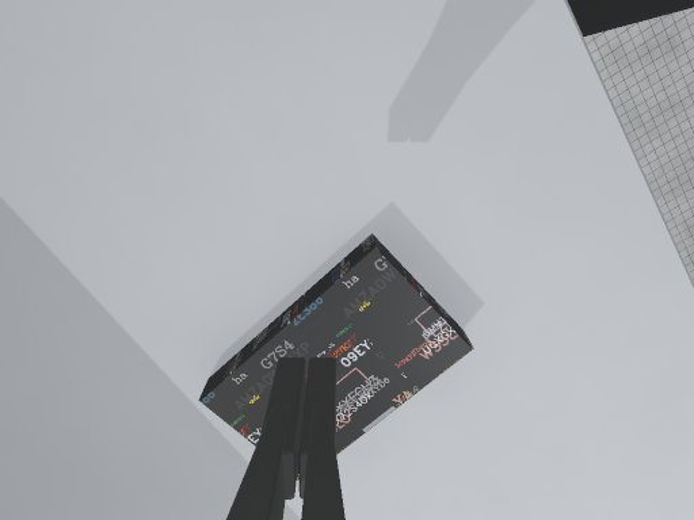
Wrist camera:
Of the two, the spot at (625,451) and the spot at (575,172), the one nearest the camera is the spot at (575,172).
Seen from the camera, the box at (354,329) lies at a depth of eight inches.
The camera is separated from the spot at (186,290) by nine inches.
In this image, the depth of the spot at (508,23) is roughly eight inches.
